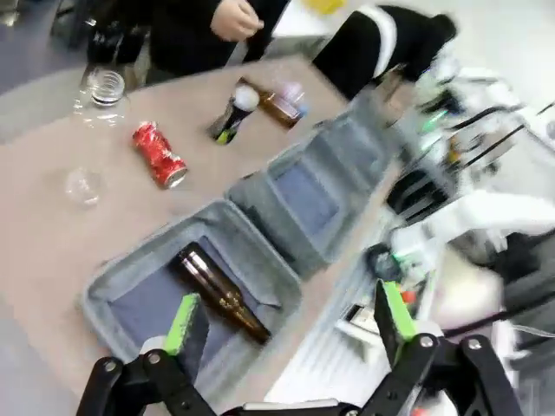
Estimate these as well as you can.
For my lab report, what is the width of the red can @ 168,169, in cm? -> Approx. 4.8cm
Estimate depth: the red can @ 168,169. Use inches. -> Approx. 20.0in
